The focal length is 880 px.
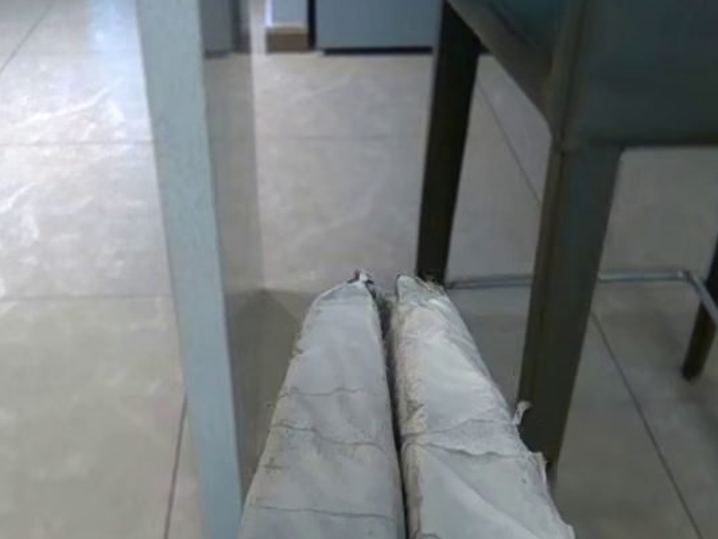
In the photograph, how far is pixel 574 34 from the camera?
570mm

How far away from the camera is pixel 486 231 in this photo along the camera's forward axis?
5.385ft

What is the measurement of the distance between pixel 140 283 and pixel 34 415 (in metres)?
0.345

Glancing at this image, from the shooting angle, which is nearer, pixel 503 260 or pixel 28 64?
pixel 503 260

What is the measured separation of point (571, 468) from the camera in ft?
3.631

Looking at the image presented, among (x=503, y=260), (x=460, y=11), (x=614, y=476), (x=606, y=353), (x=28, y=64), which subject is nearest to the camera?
(x=460, y=11)

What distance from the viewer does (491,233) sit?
1632 mm

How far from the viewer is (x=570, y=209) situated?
24.54 inches

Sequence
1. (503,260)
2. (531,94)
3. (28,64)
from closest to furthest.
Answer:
1. (531,94)
2. (503,260)
3. (28,64)

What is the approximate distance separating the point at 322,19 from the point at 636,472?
5.228 ft

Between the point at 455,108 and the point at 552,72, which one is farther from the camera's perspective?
the point at 455,108

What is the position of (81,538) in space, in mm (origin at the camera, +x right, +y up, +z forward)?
(-324, -312, 974)

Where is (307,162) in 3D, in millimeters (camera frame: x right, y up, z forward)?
(-112, 222, 1853)

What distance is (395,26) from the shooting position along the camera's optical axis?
2362 millimetres

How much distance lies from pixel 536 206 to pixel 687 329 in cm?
44.0

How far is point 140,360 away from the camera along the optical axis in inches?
49.81

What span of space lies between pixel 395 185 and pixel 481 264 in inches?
12.53

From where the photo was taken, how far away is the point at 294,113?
206.8 cm

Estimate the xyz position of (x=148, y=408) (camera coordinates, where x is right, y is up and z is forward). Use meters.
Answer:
(-0.291, -0.191, 1.178)

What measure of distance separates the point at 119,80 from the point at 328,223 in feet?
2.956

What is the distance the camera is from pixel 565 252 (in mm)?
638

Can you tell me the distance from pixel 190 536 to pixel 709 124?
27.67 inches

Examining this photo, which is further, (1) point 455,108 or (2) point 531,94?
(1) point 455,108
